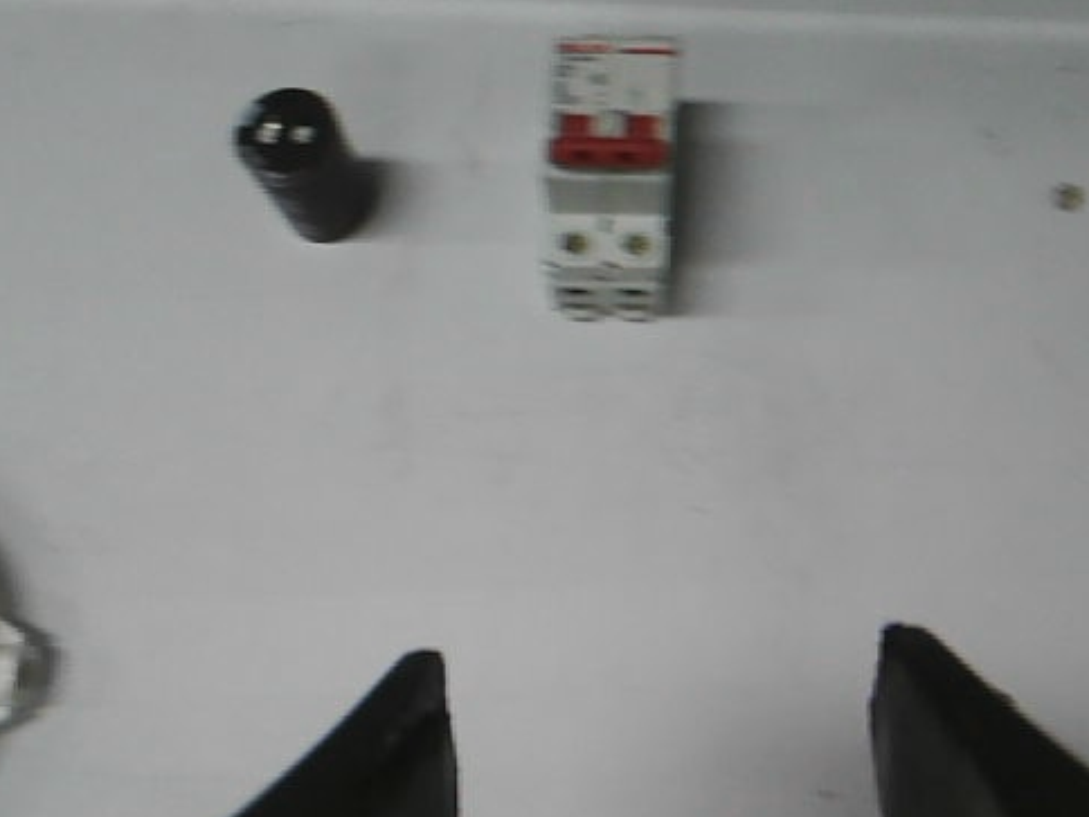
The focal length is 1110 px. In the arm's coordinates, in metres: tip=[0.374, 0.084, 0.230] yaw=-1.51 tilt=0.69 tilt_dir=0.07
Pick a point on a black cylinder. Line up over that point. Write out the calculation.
Black cylinder: pixel (291, 145)
Where the gripper would land: (685, 779)
Offset right in the image ≈ -0.110 m
Offset up in the image ≈ 0.175 m
Image right, in the arm's axes = (cos(yaw), sin(yaw)) = (cos(-1.51), sin(-1.51)) = (0.061, -0.998)
Image up, in the arm's axes = (-sin(yaw), cos(yaw)) = (0.998, 0.061)
Move = offset right · image right + offset up · image up = -0.110 · (0.061, -0.998) + 0.175 · (0.998, 0.061) = (0.168, 0.120) m
Target = tip + move = (0.374, 0.084) + (0.168, 0.120) = (0.542, 0.204) m
Distance to move = √(0.168² + 0.120²) = 0.206 m
Already lined up (within 0.02 m)? 0.206 ≥ 0.02, so no
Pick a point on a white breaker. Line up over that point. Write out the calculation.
White breaker: pixel (610, 104)
Where the gripper would land: (685, 779)
Offset right in the image ≈ -0.016 m
Offset up in the image ≈ 0.171 m
Image right, in the arm's axes = (cos(yaw), sin(yaw)) = (cos(-1.51), sin(-1.51)) = (0.061, -0.998)
Image up, in the arm's axes = (-sin(yaw), cos(yaw)) = (0.998, 0.061)
Move = offset right · image right + offset up · image up = -0.016 · (0.061, -0.998) + 0.171 · (0.998, 0.061) = (0.170, 0.026) m
Target = tip + move = (0.374, 0.084) + (0.170, 0.026) = (0.544, 0.110) m
Distance to move = √(0.170² + 0.026²) = 0.172 m
Already lined up (within 0.02 m)? 0.172 ≥ 0.02, so no
